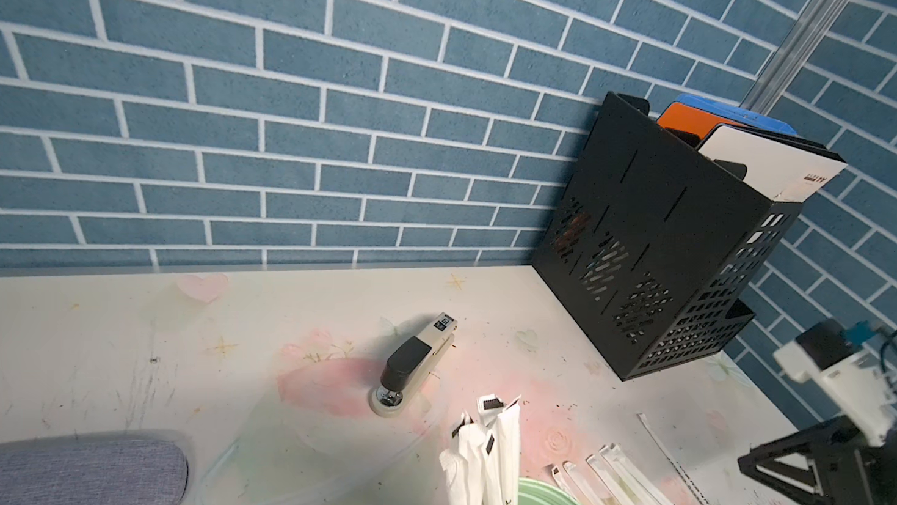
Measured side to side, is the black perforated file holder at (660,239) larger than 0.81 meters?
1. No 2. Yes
1. No
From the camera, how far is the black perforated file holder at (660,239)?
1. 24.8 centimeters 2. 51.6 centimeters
2. 51.6 centimeters
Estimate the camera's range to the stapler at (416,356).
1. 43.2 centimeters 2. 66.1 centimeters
1. 43.2 centimeters
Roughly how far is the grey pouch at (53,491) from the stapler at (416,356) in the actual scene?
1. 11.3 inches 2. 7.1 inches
1. 11.3 inches
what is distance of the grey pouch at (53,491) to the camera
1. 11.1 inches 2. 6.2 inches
1. 11.1 inches
